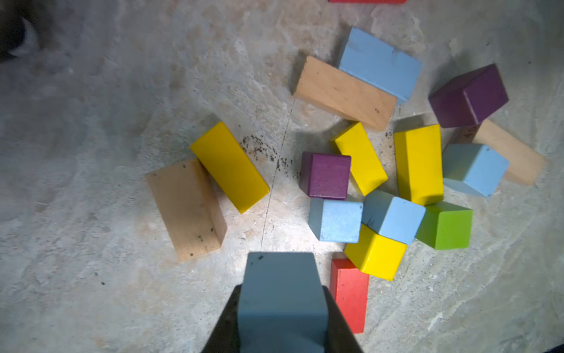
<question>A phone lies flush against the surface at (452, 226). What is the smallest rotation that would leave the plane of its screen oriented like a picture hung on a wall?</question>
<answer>~89°</answer>
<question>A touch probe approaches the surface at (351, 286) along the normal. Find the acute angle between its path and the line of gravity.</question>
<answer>~2°</answer>
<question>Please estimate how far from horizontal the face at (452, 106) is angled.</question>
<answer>~89°</answer>
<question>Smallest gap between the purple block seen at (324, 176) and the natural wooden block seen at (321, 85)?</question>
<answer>~27 mm</answer>
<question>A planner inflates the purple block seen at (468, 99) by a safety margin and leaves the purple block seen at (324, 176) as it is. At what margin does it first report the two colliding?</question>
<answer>~91 mm</answer>
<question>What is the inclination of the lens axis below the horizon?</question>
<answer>~79°</answer>
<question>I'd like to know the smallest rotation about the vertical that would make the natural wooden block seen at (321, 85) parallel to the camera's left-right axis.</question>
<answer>~20°</answer>
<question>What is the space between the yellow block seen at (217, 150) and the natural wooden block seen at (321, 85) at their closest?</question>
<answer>~52 mm</answer>
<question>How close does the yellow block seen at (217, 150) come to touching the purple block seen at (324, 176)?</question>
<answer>~24 mm</answer>
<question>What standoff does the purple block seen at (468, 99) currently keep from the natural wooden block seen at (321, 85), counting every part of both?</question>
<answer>~38 mm</answer>
